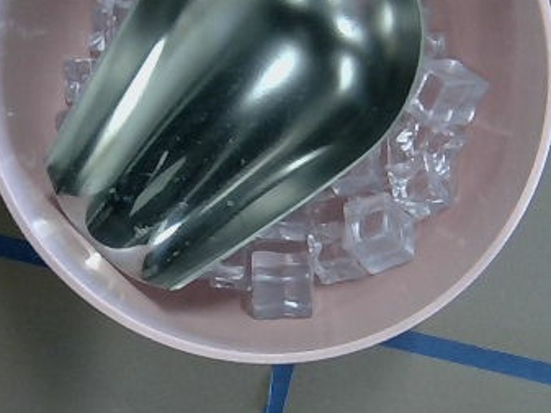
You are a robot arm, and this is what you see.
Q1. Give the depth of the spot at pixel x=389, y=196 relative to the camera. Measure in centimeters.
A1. Depth: 32 centimeters.

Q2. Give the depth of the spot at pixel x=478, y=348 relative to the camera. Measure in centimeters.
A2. Depth: 37 centimeters.

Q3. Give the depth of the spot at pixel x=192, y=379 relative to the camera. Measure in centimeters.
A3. Depth: 35 centimeters.

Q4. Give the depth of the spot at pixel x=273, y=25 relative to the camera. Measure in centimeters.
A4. Depth: 27 centimeters.

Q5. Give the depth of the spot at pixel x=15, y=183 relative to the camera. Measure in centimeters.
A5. Depth: 26 centimeters.

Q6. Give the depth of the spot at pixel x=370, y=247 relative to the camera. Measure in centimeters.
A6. Depth: 31 centimeters.

